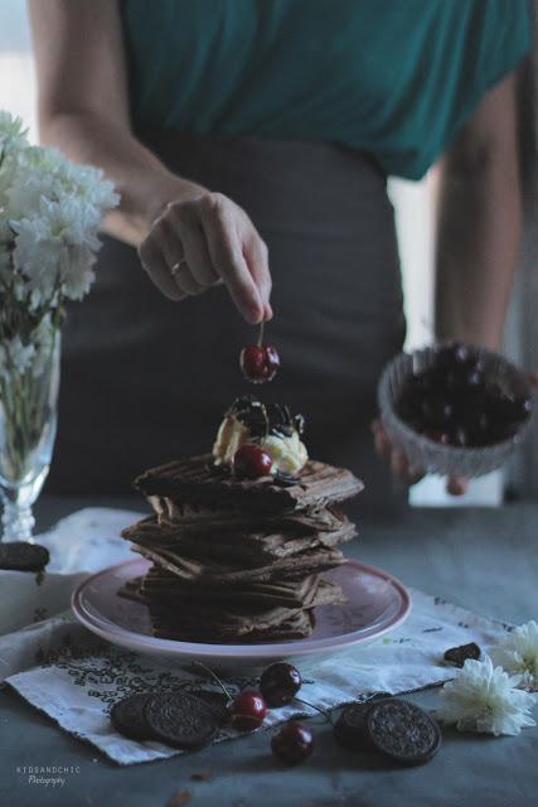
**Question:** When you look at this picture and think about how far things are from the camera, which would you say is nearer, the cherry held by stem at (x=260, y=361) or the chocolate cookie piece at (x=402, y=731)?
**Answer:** chocolate cookie piece

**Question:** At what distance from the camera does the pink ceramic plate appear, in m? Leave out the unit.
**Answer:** 0.922

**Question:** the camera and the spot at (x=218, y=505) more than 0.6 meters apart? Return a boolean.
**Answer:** True

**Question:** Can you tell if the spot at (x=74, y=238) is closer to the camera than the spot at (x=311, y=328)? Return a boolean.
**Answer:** True

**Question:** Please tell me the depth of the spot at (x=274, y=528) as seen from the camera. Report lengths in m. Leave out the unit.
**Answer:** 0.958

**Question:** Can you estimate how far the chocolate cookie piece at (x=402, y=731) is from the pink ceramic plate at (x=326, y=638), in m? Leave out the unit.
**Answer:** 0.113

